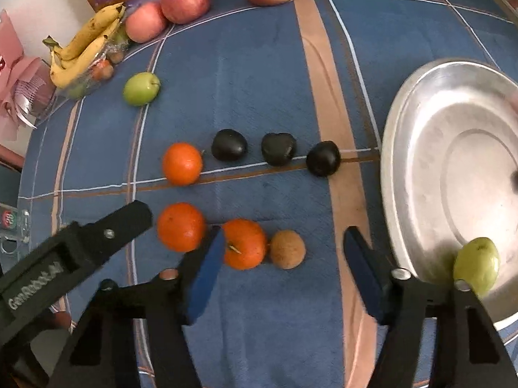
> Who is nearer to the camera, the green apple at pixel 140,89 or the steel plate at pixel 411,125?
steel plate
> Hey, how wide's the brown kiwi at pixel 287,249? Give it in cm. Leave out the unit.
2.4
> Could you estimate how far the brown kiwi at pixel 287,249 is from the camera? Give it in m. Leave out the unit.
0.137
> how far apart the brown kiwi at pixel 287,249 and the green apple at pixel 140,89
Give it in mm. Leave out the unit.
221
